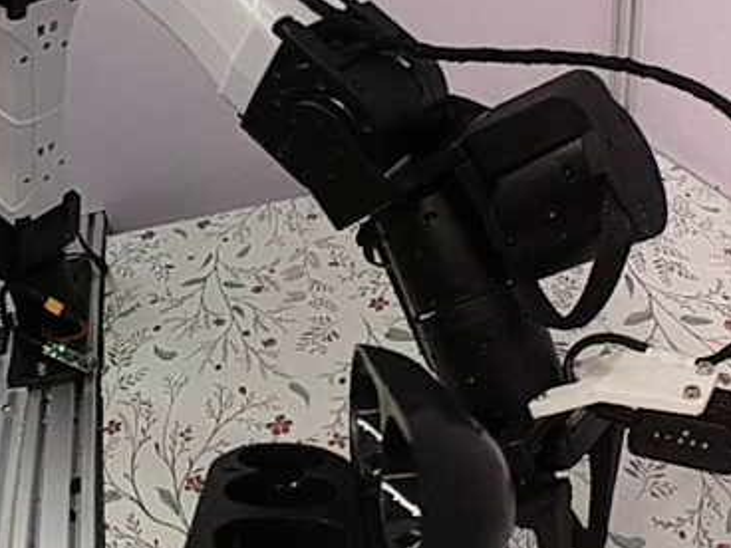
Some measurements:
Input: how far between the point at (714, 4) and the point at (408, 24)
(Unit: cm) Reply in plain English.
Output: It comes to 38.1 centimetres.
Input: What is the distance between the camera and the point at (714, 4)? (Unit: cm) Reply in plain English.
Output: Estimated at 70.2 centimetres.
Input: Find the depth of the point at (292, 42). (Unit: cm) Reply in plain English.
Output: Looks like 25.7 centimetres.
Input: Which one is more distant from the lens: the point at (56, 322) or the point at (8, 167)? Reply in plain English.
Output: The point at (56, 322) is the more distant one.
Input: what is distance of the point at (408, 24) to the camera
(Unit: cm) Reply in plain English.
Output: 78.1 centimetres, roughly.
